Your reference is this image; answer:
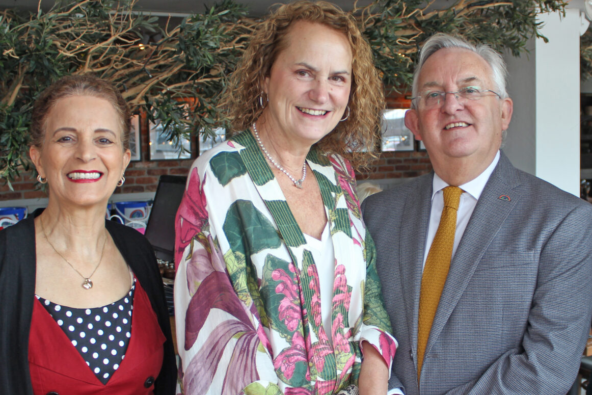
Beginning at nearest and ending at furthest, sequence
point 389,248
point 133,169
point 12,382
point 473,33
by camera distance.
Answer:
point 12,382, point 389,248, point 473,33, point 133,169

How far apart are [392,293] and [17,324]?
0.90 metres

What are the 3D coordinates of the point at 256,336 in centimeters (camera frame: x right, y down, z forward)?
(-9, 30, 141)

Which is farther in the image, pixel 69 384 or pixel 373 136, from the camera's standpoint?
pixel 373 136

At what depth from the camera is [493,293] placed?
5.10ft

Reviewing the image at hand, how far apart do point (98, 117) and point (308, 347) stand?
2.47 ft

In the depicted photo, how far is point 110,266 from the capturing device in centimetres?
164

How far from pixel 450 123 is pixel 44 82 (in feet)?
8.13

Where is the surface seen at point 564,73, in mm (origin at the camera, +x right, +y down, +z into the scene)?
(2129, -985, 4948)

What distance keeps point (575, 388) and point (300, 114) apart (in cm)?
250

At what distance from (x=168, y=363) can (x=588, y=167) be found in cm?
903

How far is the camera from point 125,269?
1675mm

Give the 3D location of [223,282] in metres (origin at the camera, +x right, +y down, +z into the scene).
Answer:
(-0.16, 0.19, 1.44)

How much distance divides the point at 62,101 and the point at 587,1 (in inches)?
137

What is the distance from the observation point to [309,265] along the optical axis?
1.51 meters

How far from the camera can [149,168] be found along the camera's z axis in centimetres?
715

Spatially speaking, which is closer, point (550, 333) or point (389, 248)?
point (550, 333)

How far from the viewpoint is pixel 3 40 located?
3.12m

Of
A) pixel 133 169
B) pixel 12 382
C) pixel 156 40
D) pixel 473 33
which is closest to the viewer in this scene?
pixel 12 382

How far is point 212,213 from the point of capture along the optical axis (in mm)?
1480

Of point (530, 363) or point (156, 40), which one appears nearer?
point (530, 363)

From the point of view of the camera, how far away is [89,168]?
1566 millimetres

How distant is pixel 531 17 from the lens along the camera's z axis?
421 centimetres
